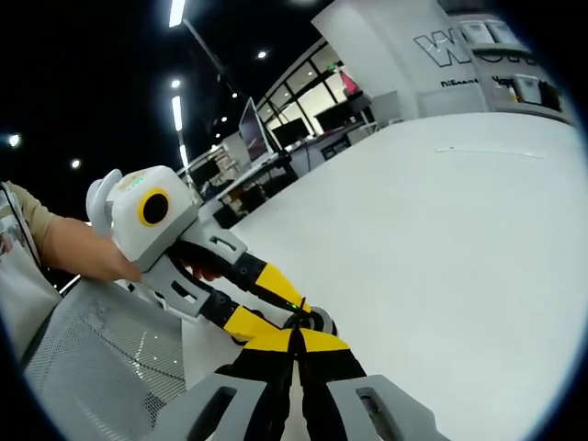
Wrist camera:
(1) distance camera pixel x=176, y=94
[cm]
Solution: 177.7 cm
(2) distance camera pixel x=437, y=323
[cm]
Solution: 9.5 cm
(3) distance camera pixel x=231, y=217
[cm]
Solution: 319.0 cm
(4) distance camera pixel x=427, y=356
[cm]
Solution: 8.2 cm
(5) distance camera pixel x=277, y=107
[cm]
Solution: 361.6 cm
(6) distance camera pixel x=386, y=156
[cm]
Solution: 42.3 cm
